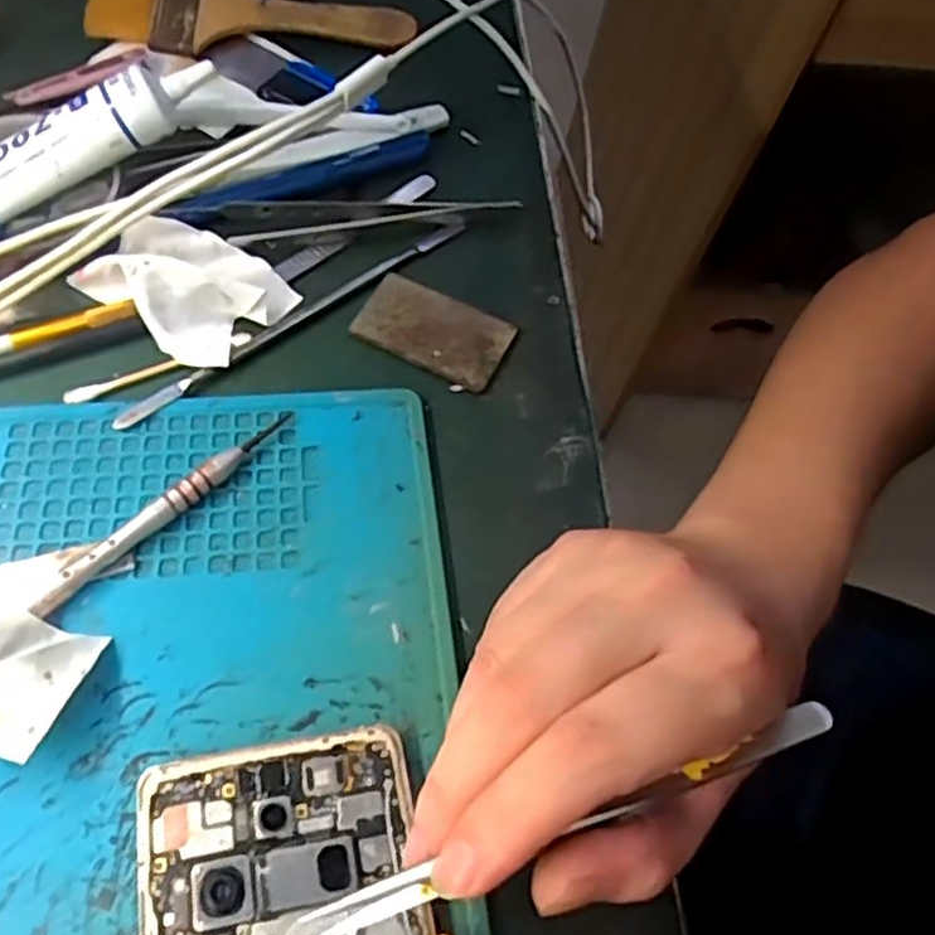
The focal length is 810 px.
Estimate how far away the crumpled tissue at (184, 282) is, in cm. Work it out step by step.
Edge pixels: (66, 279), (301, 300)
Actual size ≈ 9.3 cm
Apparent size = √((301 − 66)² + (300 − 279)²) = 236 px
Distance = focal length × actual size ÷ apparent size = 810 × 9.3 ÷ 236 = 31.9 cm
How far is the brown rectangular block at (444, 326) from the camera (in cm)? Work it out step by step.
Edge pixels: (366, 300), (500, 366)
Actual size ≈ 6.0 cm
Apparent size = √((500 − 366)² + (366 − 300)²) = 149 px
Distance = focal length × actual size ÷ apparent size = 810 × 6.0 ÷ 149 = 32.6 cm
